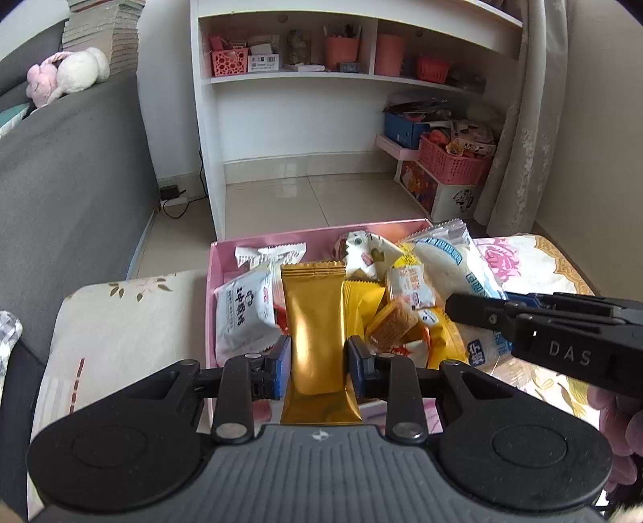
What's the distance from my viewpoint to the bread packet near (450, 262)? Use cm.
17.2 centimetres
Distance from camera to the spot at (248, 116) minus distance to the pink snack box near (212, 278): what is it? Use cm.
66.7 centimetres
Is distance camera to the spot at (446, 393) smaller than 3.7 centimetres? Return a boolean.
false
Can you tell how far the spot at (341, 363) is from the camera? Use cm.
14.5 centimetres
Give me the direct distance from the spot at (449, 137) to the bread packet near (450, 262). Use cm.
84.4 centimetres
At what distance from the camera does the white packet near (243, 314) appear? Use cm.
22.5 centimetres
Let me know the depth of the gold snack bar near (316, 326). Use cm.
15.6 centimetres
